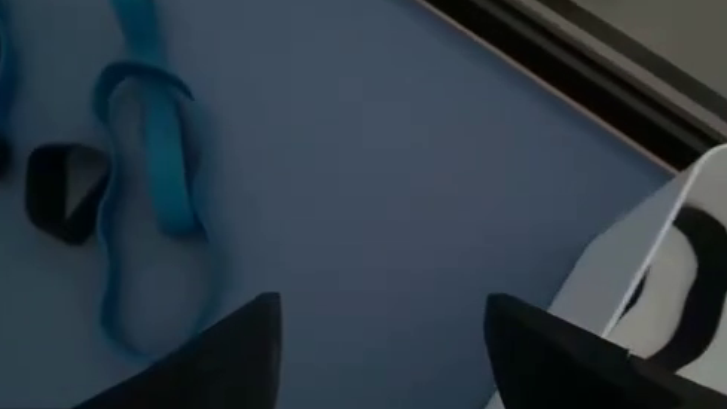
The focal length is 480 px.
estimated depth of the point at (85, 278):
219 mm
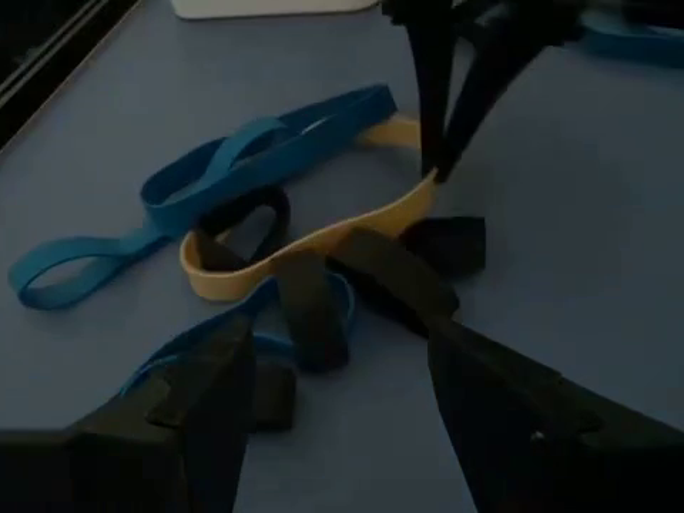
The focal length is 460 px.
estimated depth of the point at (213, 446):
70 mm
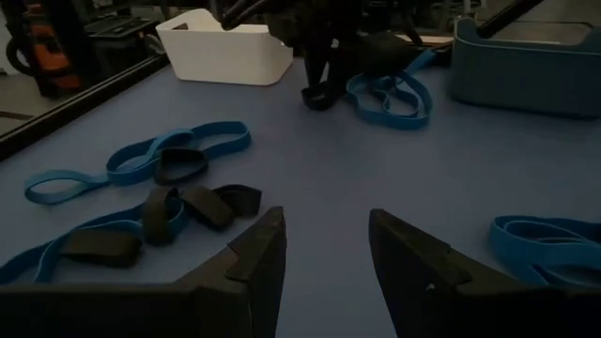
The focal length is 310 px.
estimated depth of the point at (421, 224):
246 mm
